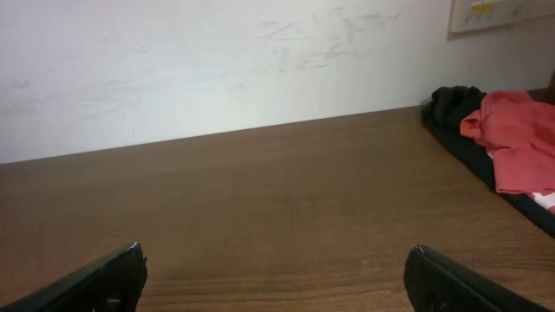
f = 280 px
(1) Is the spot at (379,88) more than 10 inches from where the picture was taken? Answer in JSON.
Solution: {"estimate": true}
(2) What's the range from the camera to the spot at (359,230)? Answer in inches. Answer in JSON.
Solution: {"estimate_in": 12.9}
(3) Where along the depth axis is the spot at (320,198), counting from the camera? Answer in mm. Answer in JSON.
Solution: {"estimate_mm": 387}
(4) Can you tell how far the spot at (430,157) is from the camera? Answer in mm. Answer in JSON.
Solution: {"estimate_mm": 433}
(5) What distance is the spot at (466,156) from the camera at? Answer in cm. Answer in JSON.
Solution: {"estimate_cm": 40.5}
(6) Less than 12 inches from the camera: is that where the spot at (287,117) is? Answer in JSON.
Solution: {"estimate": false}
